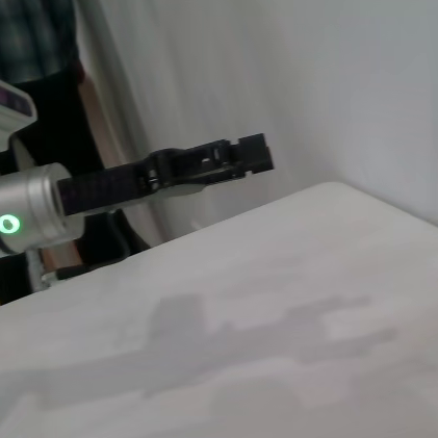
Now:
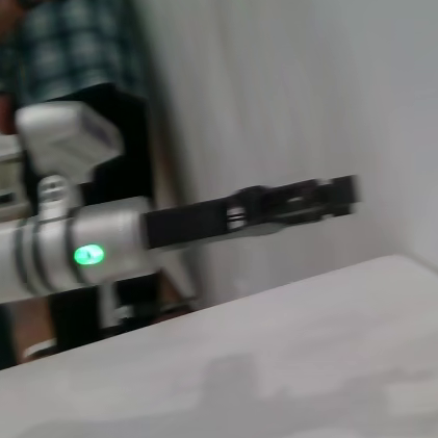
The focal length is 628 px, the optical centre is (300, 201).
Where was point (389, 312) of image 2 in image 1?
[324, 240]
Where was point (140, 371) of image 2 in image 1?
[87, 318]
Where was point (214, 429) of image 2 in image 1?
[161, 365]
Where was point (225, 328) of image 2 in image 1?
[168, 269]
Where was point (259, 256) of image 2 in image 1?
[206, 193]
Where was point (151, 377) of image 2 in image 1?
[98, 322]
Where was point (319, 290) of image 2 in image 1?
[258, 225]
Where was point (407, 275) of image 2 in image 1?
[341, 202]
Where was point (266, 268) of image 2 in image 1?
[214, 205]
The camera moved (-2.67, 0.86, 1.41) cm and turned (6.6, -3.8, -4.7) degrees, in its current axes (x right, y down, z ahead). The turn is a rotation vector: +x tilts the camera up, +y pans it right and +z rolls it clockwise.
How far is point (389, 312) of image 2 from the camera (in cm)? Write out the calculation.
Same point in image 1: (324, 240)
Lens distortion: small
Without the rotation = (324, 240) rotated by (-6.6, 3.8, 4.7) degrees = (360, 317)
Shift in x = 360 − 389 = -29 px
Pixels from centre = 360 − 300 = 60 px
Depth = (focal length × move right − pixels from centre × move ahead) ÷ shift = (628 × (-2.67) − 60 × 1.41) ÷ (-29) = (-1676.76 − 84.6) ÷ (-29) = -1761.36 ÷ (-29) = 60.7 cm
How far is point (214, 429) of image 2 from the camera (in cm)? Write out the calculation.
Same point in image 1: (161, 365)
Lens distortion: small
Without the rotation = (161, 365) rotated by (-6.6, 3.8, 4.7) degrees = (184, 431)
Shift in x = 184 − 214 = -30 px
Pixels from centre = 184 − 300 = -116 px
Depth = (focal length × move right − pixels from centre × move ahead) ÷ shift = (628 × (-2.67) − (-116) × 1.41) ÷ (-30) = (-1676.76 − (-163.56)) ÷ (-30) = -1513.2 ÷ (-30) = 50.4 cm
